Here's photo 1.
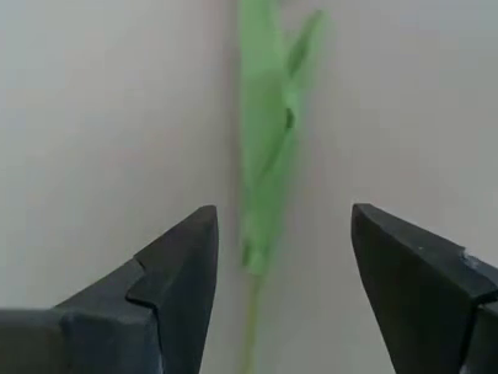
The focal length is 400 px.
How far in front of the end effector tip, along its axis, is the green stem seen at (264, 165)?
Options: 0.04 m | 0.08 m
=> 0.04 m
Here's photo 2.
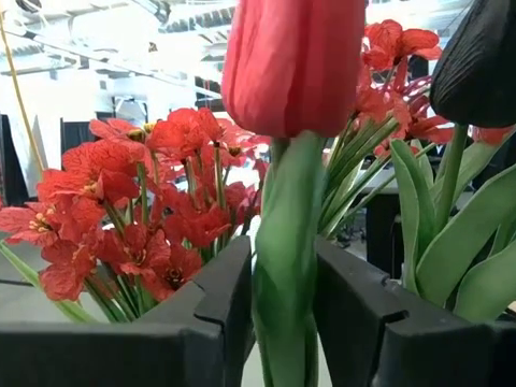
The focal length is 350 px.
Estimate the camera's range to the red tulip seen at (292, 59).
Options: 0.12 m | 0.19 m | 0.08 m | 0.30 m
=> 0.08 m
